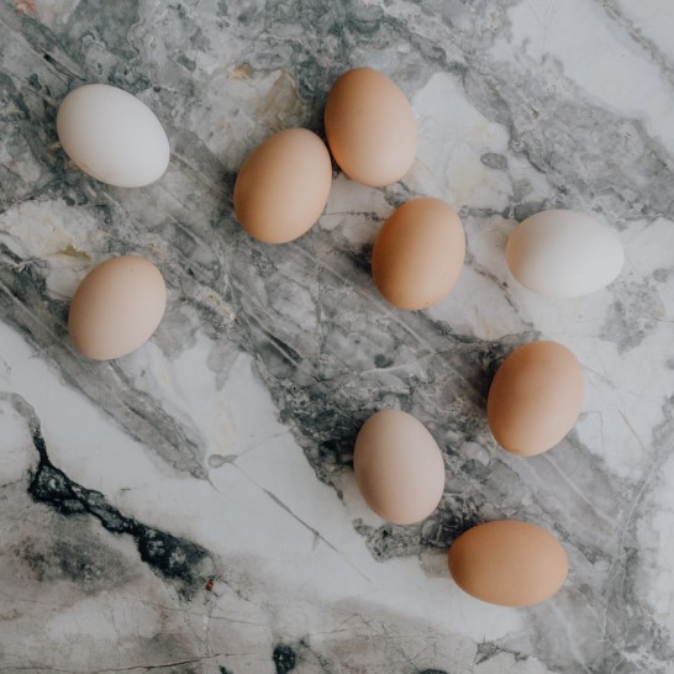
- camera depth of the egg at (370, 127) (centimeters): 56.6
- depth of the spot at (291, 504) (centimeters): 60.6
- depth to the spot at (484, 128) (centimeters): 59.8
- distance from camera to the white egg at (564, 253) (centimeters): 57.0
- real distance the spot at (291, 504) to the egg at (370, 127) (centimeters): 19.3
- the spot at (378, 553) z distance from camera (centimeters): 60.6
